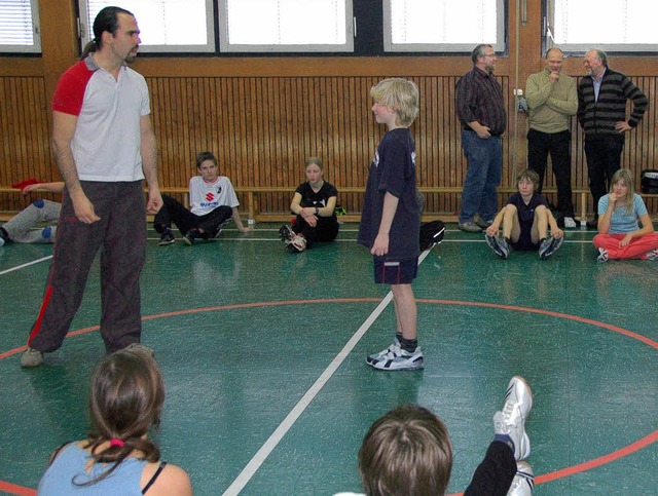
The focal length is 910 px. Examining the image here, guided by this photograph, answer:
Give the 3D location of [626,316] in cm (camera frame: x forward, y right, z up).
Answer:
(590, 193, -45)

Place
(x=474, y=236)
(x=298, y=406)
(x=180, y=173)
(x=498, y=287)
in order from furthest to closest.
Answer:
(x=180, y=173)
(x=474, y=236)
(x=498, y=287)
(x=298, y=406)

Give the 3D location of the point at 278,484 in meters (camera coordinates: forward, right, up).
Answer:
(3.45, -0.19, -0.90)

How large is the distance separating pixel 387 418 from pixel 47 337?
340 cm

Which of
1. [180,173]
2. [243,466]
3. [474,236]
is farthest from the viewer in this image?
[180,173]

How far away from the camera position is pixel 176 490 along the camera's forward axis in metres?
2.17

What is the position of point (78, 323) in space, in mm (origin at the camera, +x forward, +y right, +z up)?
(6098, -1680, -510)

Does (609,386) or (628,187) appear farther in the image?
(628,187)

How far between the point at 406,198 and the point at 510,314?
165 centimetres

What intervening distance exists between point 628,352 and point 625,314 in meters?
0.94

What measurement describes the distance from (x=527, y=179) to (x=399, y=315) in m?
3.85

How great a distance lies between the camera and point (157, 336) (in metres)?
5.67

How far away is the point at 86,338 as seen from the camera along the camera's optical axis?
569 cm

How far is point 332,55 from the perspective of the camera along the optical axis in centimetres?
1103

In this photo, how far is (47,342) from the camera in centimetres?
495

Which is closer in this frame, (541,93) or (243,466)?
(243,466)

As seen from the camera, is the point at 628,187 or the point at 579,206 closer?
the point at 628,187

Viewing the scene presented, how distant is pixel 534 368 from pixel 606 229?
365cm

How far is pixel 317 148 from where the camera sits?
1128 cm

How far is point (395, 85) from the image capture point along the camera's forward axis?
4.68 metres

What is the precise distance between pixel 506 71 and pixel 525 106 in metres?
0.60

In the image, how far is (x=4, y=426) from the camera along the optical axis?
13.6ft

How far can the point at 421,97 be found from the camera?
10977 millimetres
